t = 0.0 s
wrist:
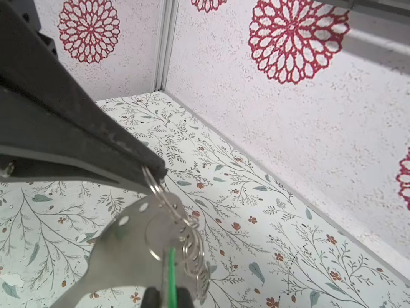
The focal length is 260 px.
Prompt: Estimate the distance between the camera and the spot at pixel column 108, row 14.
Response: It's roughly 0.670 m from the lens.

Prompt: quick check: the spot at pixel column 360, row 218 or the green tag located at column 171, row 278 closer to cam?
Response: It looks like the green tag located at column 171, row 278 is nearer.

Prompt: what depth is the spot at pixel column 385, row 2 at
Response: The camera is 0.382 m from the spot at pixel column 385, row 2.

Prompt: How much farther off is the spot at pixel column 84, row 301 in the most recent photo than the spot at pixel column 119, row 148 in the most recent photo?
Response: Something like 0.218 m.

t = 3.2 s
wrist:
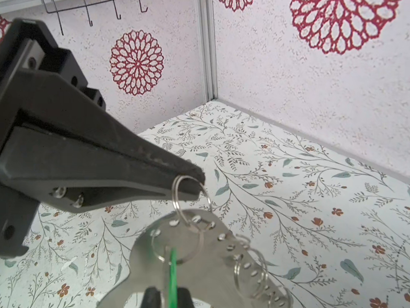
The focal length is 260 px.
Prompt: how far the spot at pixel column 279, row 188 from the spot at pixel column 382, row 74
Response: About 0.263 m apart.

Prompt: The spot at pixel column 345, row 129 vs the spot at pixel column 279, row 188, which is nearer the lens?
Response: The spot at pixel column 279, row 188.

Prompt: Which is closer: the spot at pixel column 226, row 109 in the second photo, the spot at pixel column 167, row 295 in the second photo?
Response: The spot at pixel column 167, row 295 in the second photo is nearer the lens.

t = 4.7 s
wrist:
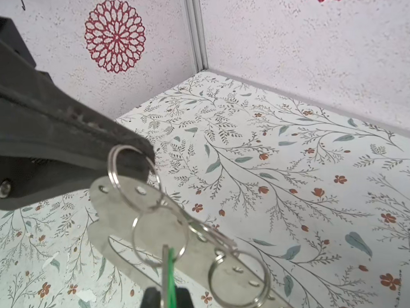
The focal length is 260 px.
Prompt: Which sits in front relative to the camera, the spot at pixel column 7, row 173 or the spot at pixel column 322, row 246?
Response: the spot at pixel column 7, row 173

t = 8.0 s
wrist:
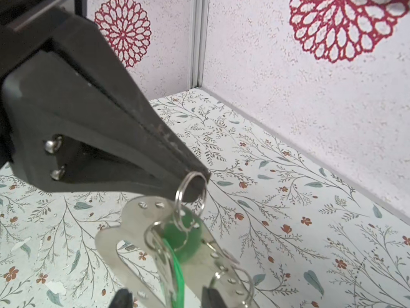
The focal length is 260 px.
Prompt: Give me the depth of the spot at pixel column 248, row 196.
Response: Close to 0.484 m.

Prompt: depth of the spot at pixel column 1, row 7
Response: About 0.085 m from the camera.

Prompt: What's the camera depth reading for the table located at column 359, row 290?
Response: About 0.372 m from the camera.

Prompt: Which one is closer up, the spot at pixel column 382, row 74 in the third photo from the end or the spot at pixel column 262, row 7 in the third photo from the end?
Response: I'd say the spot at pixel column 382, row 74 in the third photo from the end.

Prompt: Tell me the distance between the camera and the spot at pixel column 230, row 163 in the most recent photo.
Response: 0.551 m, roughly.

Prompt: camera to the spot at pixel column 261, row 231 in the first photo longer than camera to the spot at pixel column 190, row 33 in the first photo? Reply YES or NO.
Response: NO.

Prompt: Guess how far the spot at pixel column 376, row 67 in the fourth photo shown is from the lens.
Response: About 0.488 m from the camera.

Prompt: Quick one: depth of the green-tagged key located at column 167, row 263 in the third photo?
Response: Roughly 0.091 m from the viewpoint.

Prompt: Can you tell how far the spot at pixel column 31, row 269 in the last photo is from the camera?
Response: The depth is 0.331 m.

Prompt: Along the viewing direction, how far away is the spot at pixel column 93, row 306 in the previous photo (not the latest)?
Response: Around 0.315 m.

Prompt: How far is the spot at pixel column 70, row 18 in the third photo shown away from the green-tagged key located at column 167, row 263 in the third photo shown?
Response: roughly 0.673 m

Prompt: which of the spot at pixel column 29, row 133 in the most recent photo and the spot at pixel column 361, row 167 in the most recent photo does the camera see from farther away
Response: The spot at pixel column 361, row 167 in the most recent photo, it's more distant.

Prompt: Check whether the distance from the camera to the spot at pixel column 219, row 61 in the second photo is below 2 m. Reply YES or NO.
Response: YES.

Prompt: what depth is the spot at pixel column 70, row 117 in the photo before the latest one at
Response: Maybe 0.082 m.

